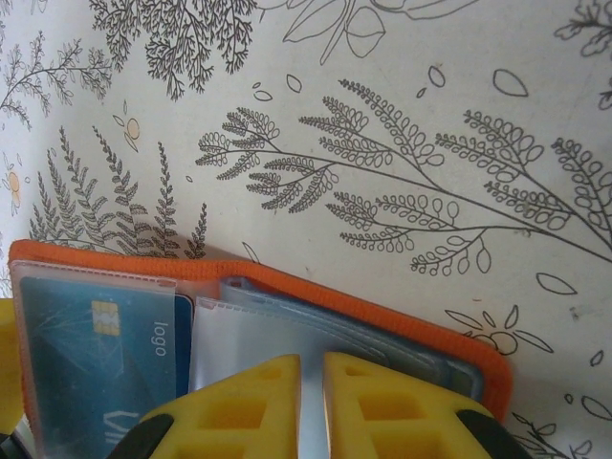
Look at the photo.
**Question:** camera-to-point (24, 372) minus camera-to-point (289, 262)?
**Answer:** 2.3 cm

